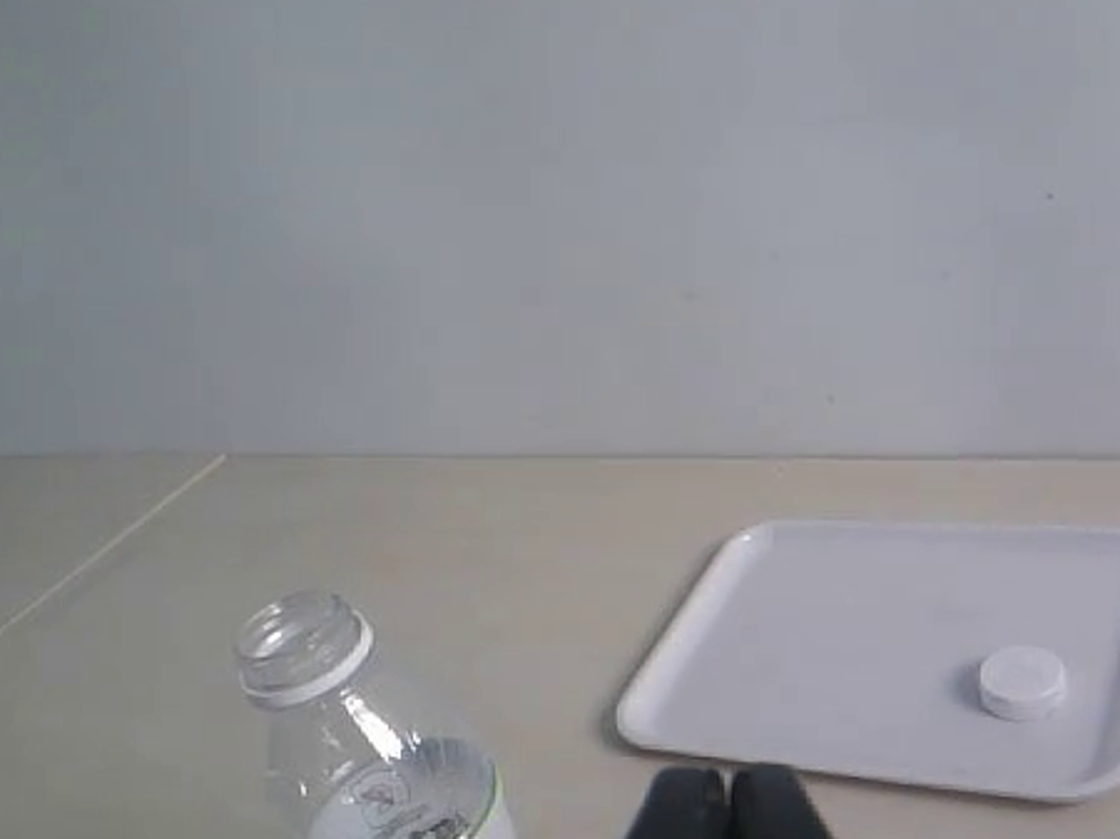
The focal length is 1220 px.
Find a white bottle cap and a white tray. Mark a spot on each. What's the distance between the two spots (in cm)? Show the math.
White bottle cap: pixel (1021, 678), depth ≈ 57.9 cm
White tray: pixel (827, 646), depth ≈ 64.8 cm
Offset in the image plane ≈ 8.5 cm
Depth offset = 64.8 − 57.9 = 6.9 cm
Total distance = √(offset in the image plane² + depth offset²) = √(8.5² + 6.9²) = 10.9 cm
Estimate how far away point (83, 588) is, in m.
0.908
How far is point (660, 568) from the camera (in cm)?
74.7
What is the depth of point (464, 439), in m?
0.942
